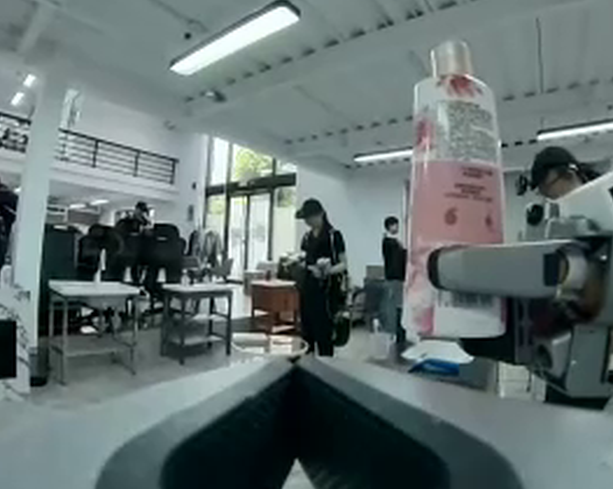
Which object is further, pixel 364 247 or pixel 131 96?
pixel 364 247

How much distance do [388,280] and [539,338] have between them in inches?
192.32

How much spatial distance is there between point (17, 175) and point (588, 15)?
946.8cm

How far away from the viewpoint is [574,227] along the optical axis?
0.702ft

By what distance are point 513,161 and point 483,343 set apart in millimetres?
5506

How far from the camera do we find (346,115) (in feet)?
13.394

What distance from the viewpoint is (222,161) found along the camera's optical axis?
5460mm

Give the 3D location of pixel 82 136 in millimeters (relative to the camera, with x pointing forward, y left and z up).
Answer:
(5343, 3989, 1851)

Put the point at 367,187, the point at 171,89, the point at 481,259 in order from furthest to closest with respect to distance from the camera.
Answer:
1. the point at 367,187
2. the point at 171,89
3. the point at 481,259

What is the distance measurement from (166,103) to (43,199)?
1670 mm

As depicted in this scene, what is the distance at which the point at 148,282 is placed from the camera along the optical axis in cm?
370.1

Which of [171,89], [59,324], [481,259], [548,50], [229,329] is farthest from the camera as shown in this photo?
[229,329]

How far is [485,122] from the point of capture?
0.736 feet

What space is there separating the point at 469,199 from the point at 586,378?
0.148 metres

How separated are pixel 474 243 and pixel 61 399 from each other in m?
2.956

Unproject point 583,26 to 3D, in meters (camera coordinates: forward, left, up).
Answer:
(2.069, -2.237, 1.616)

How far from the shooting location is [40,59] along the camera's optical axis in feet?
7.549

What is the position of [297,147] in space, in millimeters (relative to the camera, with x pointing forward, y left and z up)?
(4782, 122, 1351)

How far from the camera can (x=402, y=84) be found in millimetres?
3275

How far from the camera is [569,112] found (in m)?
3.465

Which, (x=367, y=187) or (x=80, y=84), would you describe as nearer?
(x=80, y=84)

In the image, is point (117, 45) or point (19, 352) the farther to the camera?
point (117, 45)

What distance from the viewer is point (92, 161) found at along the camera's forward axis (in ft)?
17.355
